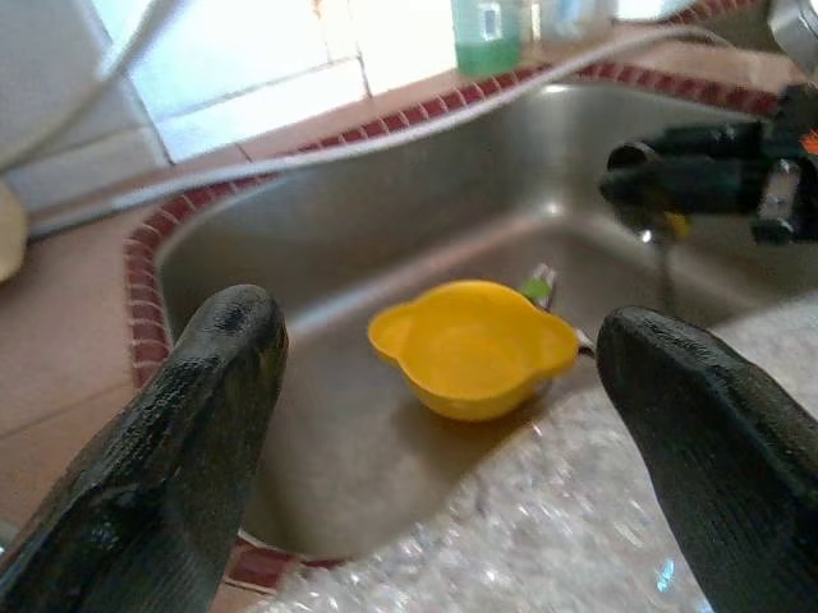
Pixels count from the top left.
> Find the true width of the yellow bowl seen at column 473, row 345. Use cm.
10.6 centimeters
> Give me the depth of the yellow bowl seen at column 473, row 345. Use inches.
15.0 inches
